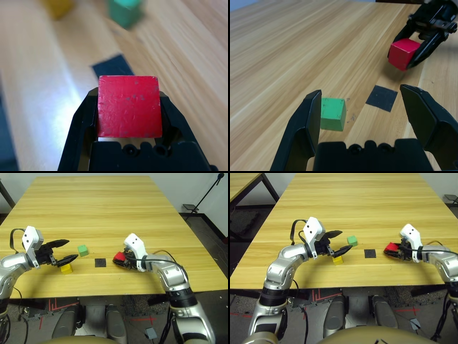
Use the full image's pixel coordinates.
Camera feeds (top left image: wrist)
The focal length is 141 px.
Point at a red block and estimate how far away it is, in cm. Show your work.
Pixel: (129, 106)
Edges: (97, 106), (160, 106)
Apparent size = 160 - 97 = 63 px
True size: about 4.3 cm
Depth = focal length * true size / apparent size = 141 * 4.3 / 63 = 9.6 cm
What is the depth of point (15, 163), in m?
0.155
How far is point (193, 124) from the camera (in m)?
0.161
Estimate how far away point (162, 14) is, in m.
0.227
